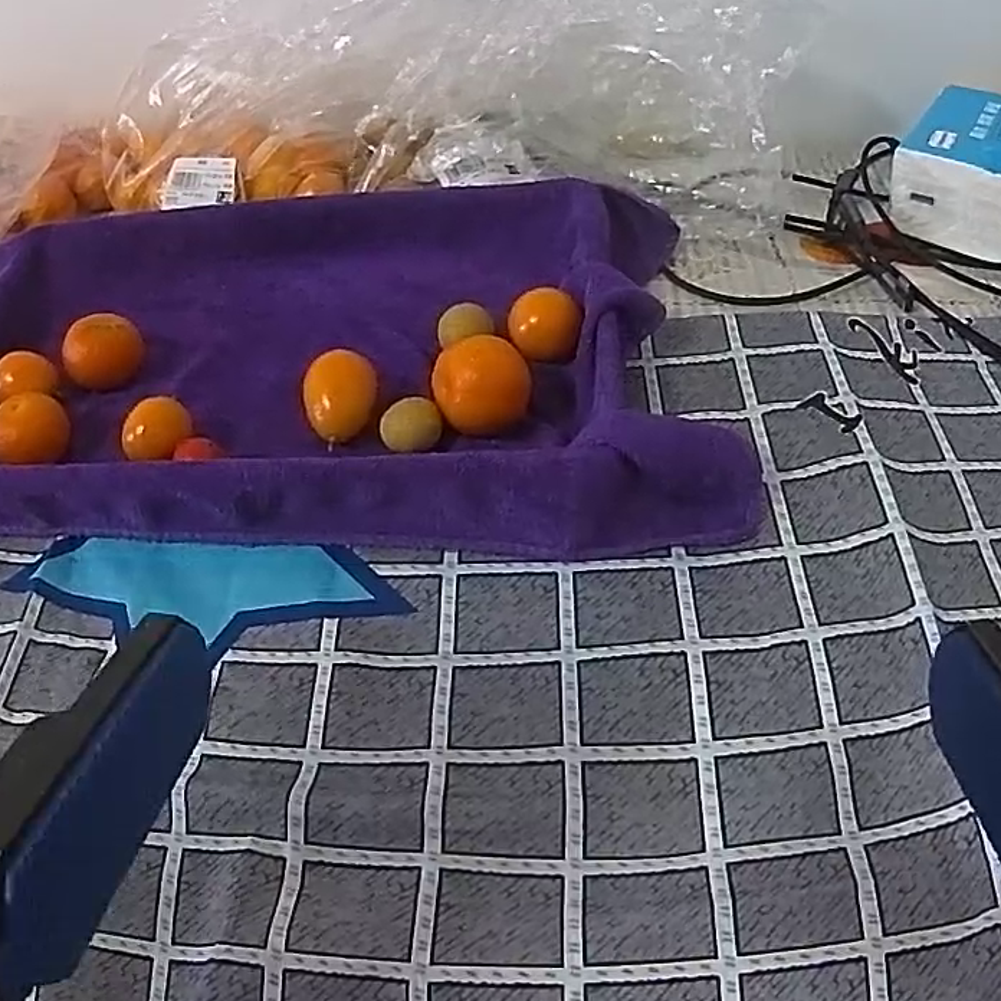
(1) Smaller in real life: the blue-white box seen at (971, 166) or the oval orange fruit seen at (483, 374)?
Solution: oval orange fruit
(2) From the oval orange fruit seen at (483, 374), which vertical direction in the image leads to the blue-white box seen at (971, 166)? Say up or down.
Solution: up
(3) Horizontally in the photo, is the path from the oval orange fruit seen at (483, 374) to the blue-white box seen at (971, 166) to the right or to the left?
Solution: right
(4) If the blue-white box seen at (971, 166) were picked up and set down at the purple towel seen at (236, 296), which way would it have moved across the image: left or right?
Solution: left
